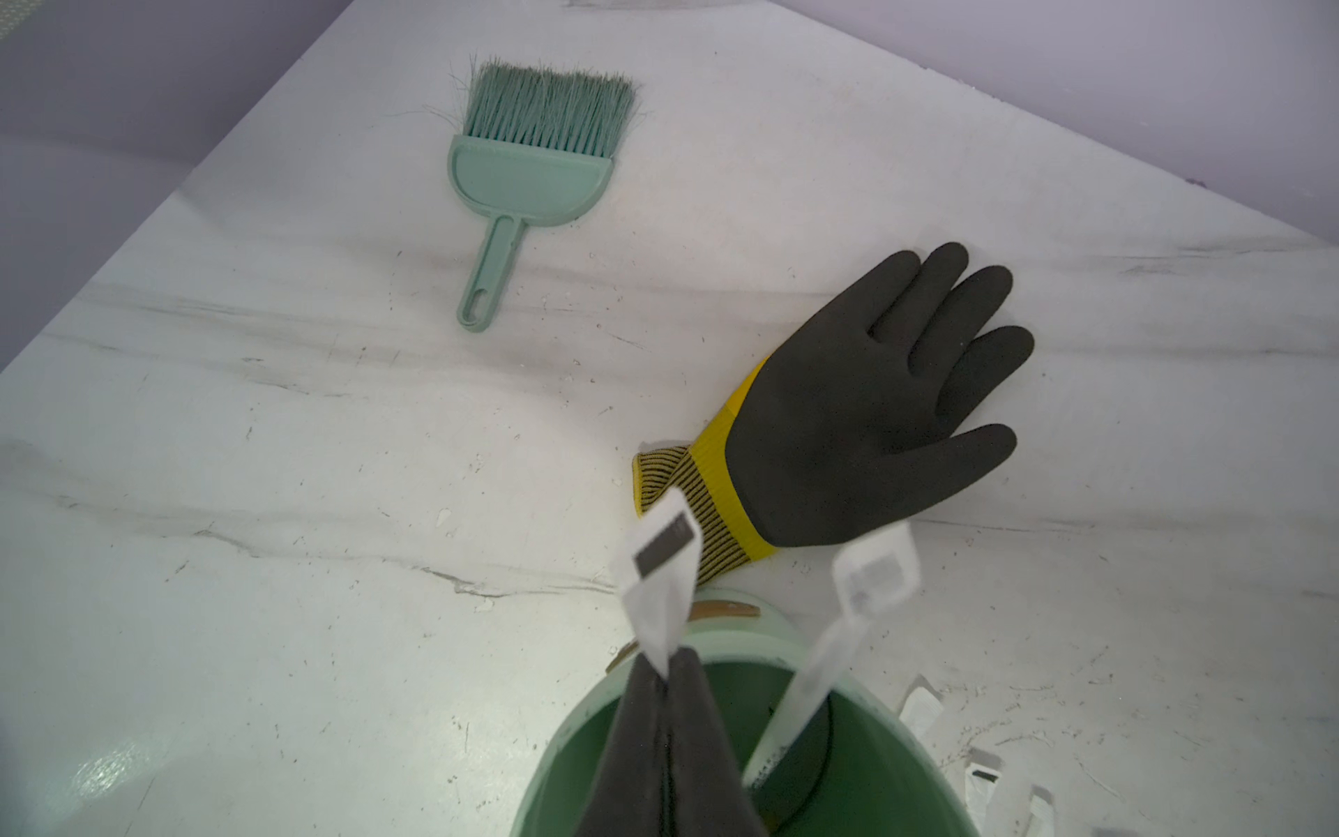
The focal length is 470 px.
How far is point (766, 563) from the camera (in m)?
0.26
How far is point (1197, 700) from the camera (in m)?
0.22
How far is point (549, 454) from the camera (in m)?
0.28
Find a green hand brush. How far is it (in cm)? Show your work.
Pixel: (532, 149)
Opposite edges: (479, 331), (558, 72)
Size in pixels = sqrt((558 - 479)^2 + (331 - 72)^2) = 271 px
Real size ≈ 19.1 cm
Depth = focal length * real size / size in pixels = 470 * 19.1 / 271 = 33.1 cm
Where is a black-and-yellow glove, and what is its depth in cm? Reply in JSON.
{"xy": [830, 451], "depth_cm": 25.2}
